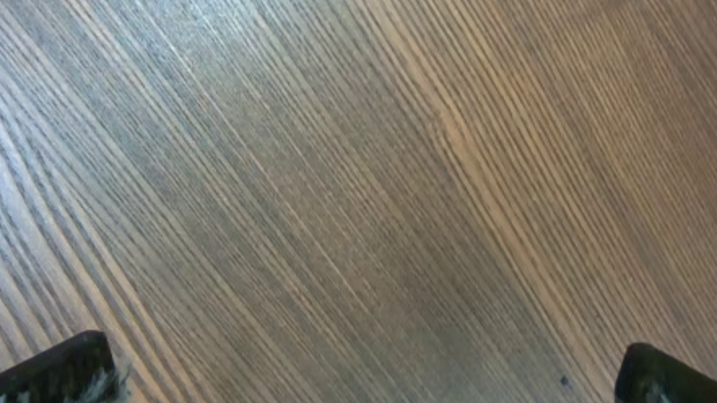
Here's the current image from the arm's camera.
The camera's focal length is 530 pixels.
please estimate depth for the spot at 8,358
No need to be exact. Say it as you would aloud.
One hundred ninety-two millimetres.
For this image, determine the depth of the spot at 184,86. No need to be exact. Say it as you would aloud.
One hundred eighty-nine millimetres.
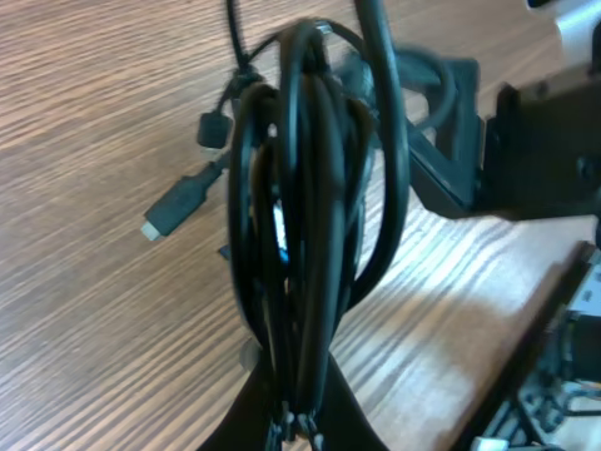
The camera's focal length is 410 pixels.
please estimate depth for the spot at 93,301
No need to be exact. Say it as you would aloud.
Two hundred eleven millimetres.
For this image, determine the depth of the spot at 269,397. No need to be exact. Say it as you would aloud.
Seventy-two millimetres.
